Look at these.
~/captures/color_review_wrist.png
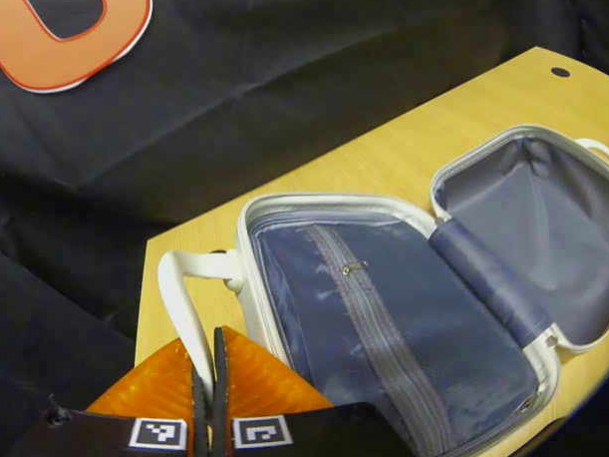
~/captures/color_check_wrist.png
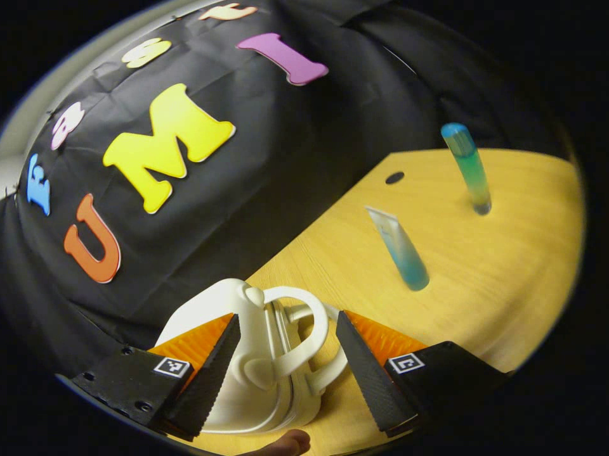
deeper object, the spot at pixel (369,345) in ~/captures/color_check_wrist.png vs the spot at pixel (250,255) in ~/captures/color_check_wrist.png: spot at pixel (250,255) in ~/captures/color_check_wrist.png
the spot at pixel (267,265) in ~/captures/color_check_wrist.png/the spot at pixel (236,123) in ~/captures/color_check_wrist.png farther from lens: spot at pixel (267,265) in ~/captures/color_check_wrist.png
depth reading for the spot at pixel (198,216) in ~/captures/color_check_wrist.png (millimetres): 446
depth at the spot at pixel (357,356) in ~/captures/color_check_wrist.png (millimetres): 86
